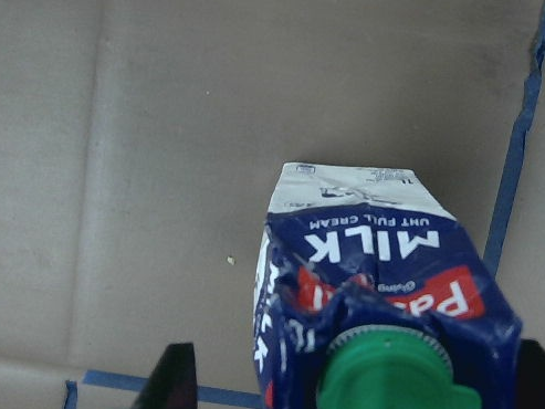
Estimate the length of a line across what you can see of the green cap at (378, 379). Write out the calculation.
Actual size ≈ 2.8 cm
Endpoints: (322, 379), (451, 379)
Size in pixels = 451 - 322 = 129 px
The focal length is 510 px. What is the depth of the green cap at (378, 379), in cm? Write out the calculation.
Distance from the camera = focal length * actual size / size in pixels = 510 * 2.8 / 129 = 11.1 cm
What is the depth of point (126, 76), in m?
0.283
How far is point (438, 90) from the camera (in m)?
0.284
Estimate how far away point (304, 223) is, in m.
0.175
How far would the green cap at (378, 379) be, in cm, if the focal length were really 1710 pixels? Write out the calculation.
Distance from the camera = focal length * actual size / size in pixels = 1710 * 2.8 / 129 = 37.1 cm
